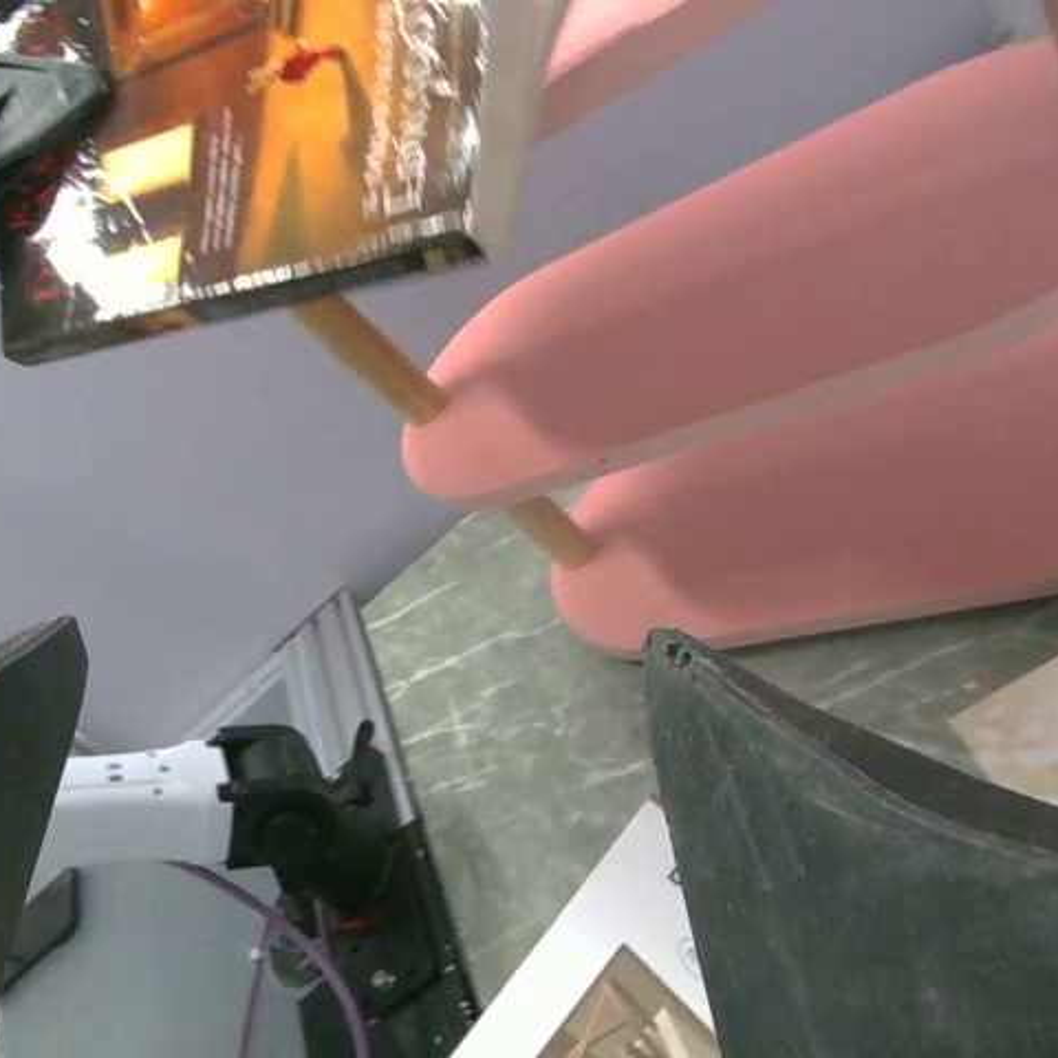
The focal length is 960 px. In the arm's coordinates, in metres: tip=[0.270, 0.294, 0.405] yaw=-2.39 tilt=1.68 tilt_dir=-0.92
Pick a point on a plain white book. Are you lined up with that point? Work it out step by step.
Plain white book: pixel (624, 913)
Spot straight below the gripper: (879, 1042)
Offset right in the picture ≈ -0.136 m
Offset up in the picture ≈ 0.133 m
Picture right, in the arm's axes = (cos(yaw), sin(yaw)) = (cos(-2.39), sin(-2.39)) = (-0.731, -0.683)
Picture up, in the arm's axes = (-sin(yaw), cos(yaw)) = (0.683, -0.731)
Move = offset right × picture right + offset up × picture up = -0.136 × (-0.731, -0.683) + 0.133 × (0.683, -0.731) = (0.190, -0.004) m
Goal = tip + move = (0.270, 0.294) + (0.190, -0.004) = (0.460, 0.290) m
Distance to move = √(0.190² + (-0.004)²) = 0.190 m
Lined up (within 0.02 m)? 0.190 ≥ 0.02, so no
